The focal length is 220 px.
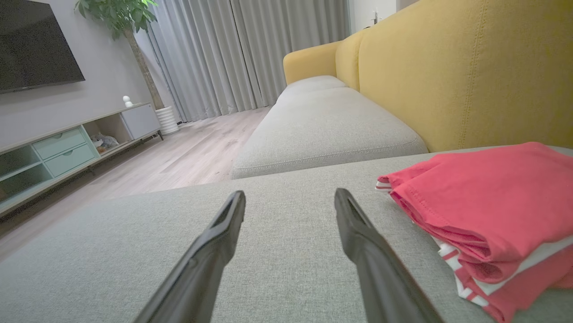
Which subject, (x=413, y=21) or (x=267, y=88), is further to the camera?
(x=267, y=88)

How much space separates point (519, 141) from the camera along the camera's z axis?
17.79 inches

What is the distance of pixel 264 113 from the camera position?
10.259 ft

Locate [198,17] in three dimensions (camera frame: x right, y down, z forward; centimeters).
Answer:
(-127.7, -233.5, 312.3)

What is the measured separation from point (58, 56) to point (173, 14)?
177.5cm

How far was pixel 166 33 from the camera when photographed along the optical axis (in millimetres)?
3237

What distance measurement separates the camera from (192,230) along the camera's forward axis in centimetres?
31.1

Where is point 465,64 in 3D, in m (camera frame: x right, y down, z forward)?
(0.364, -0.234, 0.434)

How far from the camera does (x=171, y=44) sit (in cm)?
330.0

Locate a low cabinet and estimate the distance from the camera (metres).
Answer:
(62, 148), 1.703 metres

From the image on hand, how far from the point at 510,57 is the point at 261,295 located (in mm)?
587

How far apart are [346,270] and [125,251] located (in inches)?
11.68

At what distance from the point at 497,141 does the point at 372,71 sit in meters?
0.786

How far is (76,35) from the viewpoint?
2.201 metres

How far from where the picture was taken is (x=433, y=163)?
0.799ft

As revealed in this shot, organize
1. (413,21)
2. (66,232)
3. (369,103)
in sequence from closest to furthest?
(66,232) → (413,21) → (369,103)

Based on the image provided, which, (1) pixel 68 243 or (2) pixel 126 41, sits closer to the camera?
(1) pixel 68 243

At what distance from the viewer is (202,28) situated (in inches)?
125.50

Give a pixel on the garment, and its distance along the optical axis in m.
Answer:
(488, 206), 0.181 m
